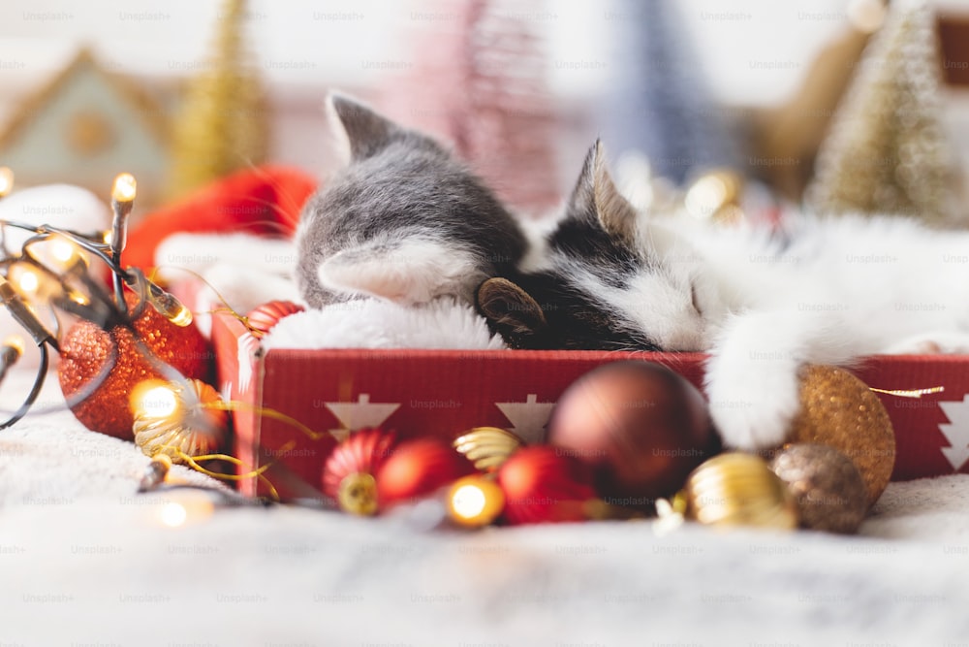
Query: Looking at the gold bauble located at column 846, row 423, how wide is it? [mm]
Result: 52 mm
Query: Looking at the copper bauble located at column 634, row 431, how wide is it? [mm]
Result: 58 mm
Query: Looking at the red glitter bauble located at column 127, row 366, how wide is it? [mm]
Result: 60 mm
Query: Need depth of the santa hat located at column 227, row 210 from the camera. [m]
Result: 0.642 m
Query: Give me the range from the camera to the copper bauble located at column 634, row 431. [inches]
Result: 15.7 in
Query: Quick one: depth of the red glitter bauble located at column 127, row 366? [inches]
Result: 18.0 in
